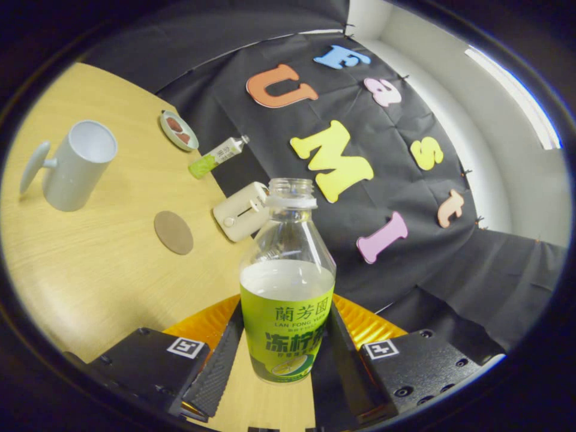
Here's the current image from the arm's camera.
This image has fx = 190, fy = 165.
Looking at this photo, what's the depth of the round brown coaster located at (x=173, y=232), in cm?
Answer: Close to 34.0 cm.
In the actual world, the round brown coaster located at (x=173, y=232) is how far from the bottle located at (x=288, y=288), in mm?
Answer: Best guess: 335 mm.
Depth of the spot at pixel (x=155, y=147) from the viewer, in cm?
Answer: Looks like 42.8 cm.
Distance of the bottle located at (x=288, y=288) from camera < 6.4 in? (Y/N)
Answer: Y.
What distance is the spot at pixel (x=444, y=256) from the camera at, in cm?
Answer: The spot at pixel (x=444, y=256) sits about 83.3 cm away.
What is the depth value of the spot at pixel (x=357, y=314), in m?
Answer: Its depth is about 0.103 m.
